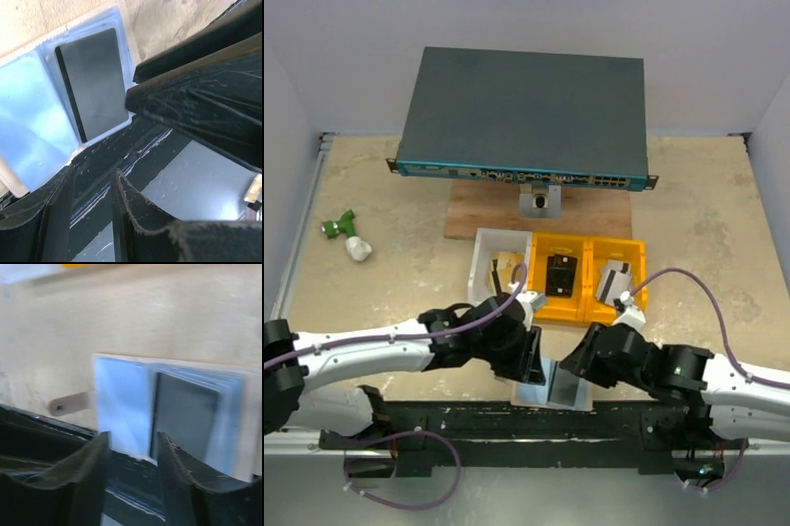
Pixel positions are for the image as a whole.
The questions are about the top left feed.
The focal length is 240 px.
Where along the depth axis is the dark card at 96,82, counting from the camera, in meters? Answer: 0.192 meters
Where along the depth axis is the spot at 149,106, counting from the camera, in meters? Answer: 0.130 meters
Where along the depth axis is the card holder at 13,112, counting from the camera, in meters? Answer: 0.159 meters
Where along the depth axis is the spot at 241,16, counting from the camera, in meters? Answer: 0.132 meters
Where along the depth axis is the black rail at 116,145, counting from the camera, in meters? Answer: 0.245 meters
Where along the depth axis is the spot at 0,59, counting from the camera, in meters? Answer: 0.146 meters
